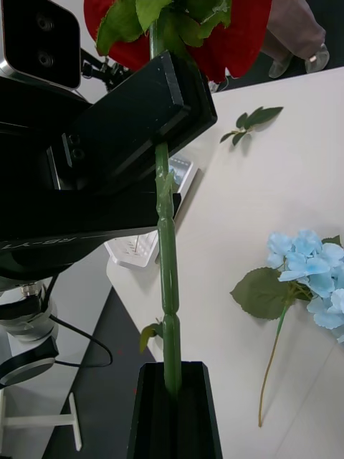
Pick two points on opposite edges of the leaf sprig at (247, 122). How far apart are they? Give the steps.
Physical span: about 15.2 cm
Opposite edges: (220, 143), (269, 107)
Apparent span = sqrt((269 - 220)^2 + (143 - 107)^2) = 61 px
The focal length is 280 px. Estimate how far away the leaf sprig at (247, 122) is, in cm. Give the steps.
Distance from the camera = focal length * physical span / apparent span = 280 * 15.2 / 61 = 69.8 cm
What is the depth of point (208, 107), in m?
0.091
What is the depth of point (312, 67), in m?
1.480
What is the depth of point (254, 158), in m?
0.618
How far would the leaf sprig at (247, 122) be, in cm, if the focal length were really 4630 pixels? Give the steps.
Distance from the camera = focal length * physical span / apparent span = 4630 * 15.2 / 61 = 1153.7 cm
